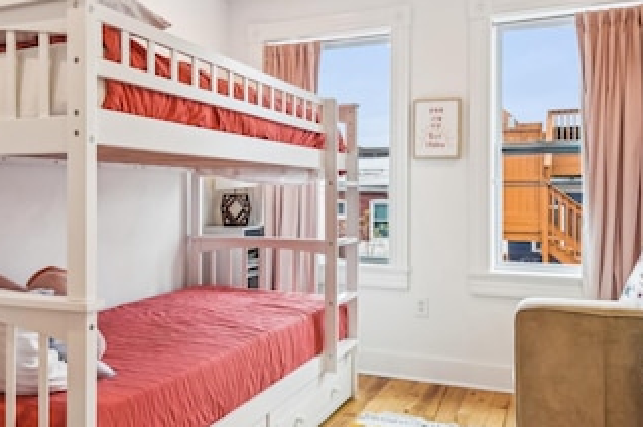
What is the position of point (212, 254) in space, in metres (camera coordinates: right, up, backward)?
(-0.69, -0.25, -3.72)

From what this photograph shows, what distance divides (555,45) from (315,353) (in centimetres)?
228

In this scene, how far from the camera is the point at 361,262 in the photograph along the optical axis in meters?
3.83

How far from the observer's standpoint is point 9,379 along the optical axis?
1527mm

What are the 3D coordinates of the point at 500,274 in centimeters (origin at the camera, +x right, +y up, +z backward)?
(105, -35, -343)

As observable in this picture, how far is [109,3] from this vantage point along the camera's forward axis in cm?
157

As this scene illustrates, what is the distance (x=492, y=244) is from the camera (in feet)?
11.5

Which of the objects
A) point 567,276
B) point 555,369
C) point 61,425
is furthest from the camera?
point 567,276

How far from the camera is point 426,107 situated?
3.54 m

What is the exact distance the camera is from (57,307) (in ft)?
4.78

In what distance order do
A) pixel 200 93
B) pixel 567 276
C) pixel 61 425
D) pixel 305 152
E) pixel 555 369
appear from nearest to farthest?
pixel 61 425, pixel 200 93, pixel 555 369, pixel 305 152, pixel 567 276

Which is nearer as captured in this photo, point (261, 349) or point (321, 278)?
point (261, 349)

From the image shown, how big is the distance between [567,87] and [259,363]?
2422mm

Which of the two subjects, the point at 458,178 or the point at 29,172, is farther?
the point at 458,178

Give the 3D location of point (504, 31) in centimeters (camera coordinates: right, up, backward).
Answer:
(112, 112, -350)

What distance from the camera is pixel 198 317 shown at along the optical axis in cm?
274

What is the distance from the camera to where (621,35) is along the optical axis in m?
3.12

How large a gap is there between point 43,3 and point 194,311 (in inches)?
69.3

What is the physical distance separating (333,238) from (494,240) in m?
1.10

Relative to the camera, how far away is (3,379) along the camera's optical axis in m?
1.58

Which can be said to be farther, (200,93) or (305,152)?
(305,152)

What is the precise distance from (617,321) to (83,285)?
181 cm

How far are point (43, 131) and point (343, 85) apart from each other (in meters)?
2.75
